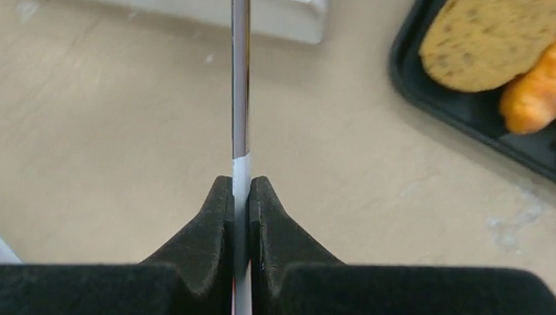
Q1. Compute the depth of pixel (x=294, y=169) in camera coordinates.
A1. I'd say 35.4 centimetres.

